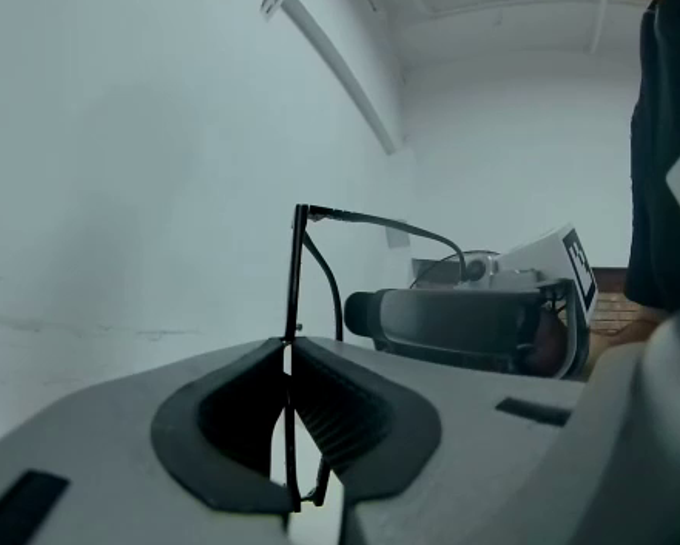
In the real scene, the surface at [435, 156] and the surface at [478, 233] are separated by 24.9 inches, point to point.
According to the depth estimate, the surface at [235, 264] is 20.9 inches from the camera.
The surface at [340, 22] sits 28.8 inches from the camera.
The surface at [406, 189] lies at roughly 61.0 inches from the camera.
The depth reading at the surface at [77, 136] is 7.0 inches.
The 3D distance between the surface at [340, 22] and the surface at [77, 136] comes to 47.2 inches.
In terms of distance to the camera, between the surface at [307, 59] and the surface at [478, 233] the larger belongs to the surface at [478, 233].
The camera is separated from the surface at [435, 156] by 62.7 inches.
